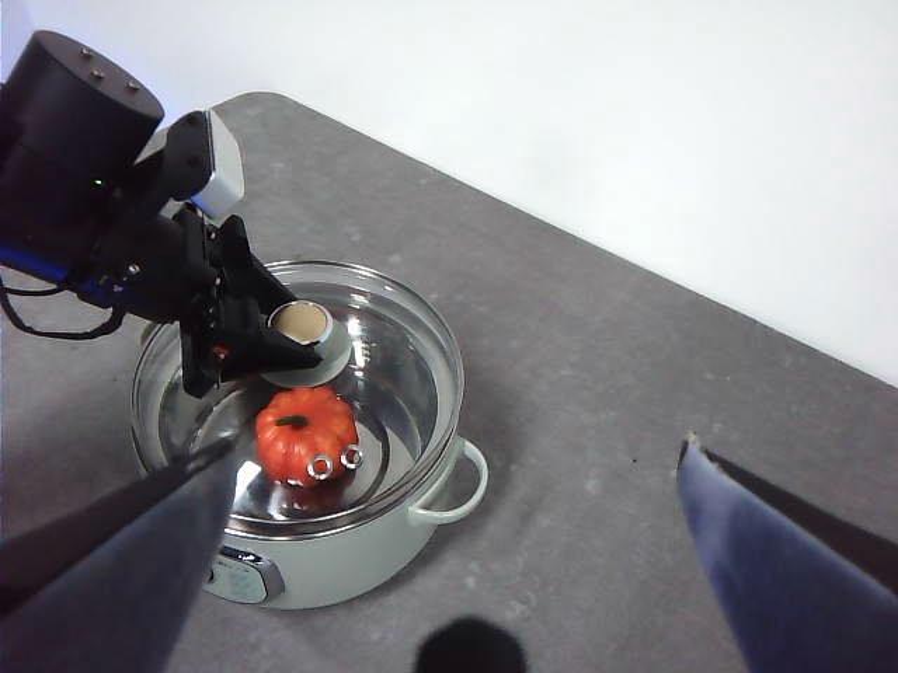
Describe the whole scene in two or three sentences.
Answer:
A black robot arm reaches in from the left and grips a tan-topped knob above a pale pot with a shiny metal interior, which holds a small orange-red pumpkin. The pot stands on a grey table in front of a plain white background. Blurry parts of the camera's own gripper show at the lower left and right edges.
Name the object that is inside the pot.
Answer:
A small orange-red pumpkin
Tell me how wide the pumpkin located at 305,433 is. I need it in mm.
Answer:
roughly 79mm
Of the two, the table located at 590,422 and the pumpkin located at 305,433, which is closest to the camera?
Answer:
the pumpkin
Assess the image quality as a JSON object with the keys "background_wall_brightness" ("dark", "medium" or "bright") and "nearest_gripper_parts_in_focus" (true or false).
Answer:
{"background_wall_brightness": "bright", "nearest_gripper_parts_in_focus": false}
